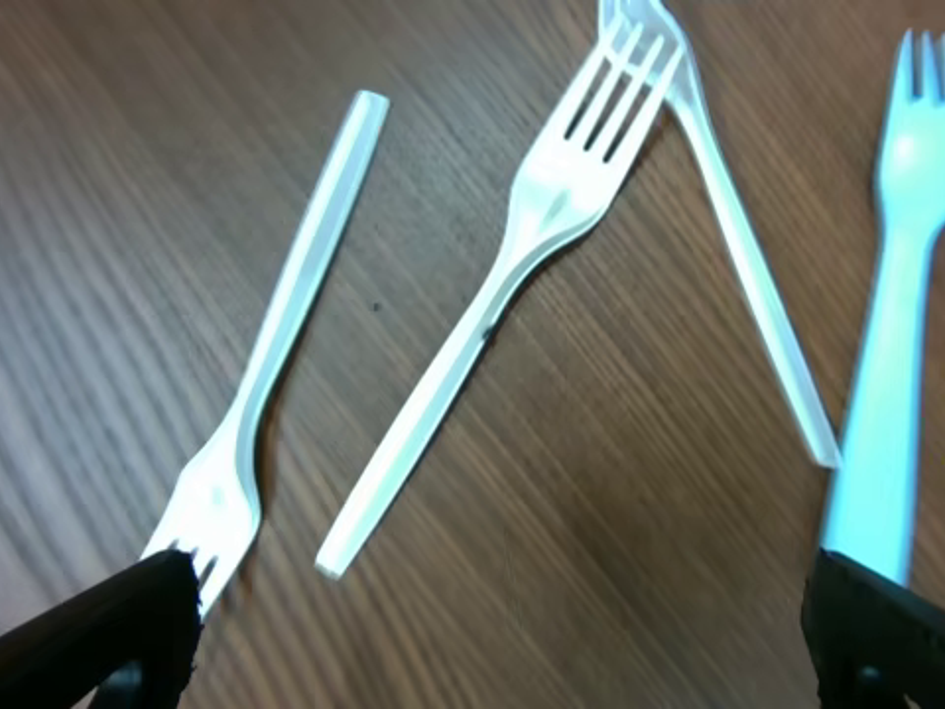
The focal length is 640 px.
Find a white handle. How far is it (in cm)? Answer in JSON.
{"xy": [786, 355], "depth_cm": 17.6}
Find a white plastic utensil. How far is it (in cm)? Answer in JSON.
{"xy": [934, 140], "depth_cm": 16.8}
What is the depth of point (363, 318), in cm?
18.4
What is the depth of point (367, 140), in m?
0.184
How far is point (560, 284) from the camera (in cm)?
18.1
